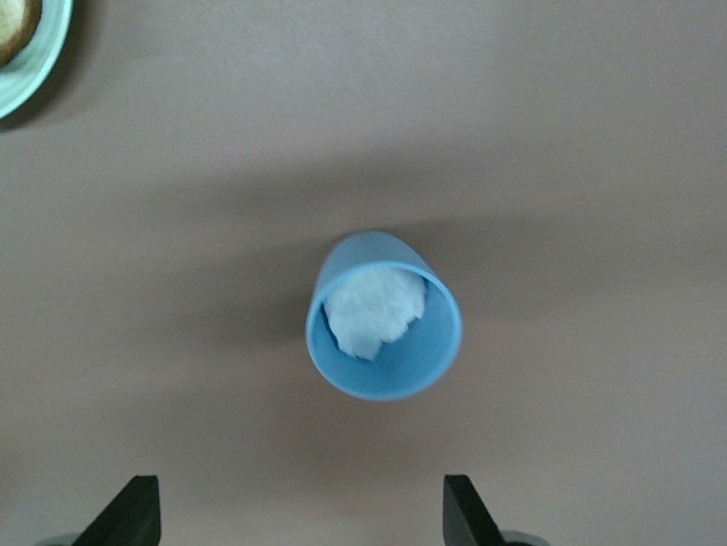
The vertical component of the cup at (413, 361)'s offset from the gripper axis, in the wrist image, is 18 mm up.
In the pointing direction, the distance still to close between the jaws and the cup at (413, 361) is 122 mm.
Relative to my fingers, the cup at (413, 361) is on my right.
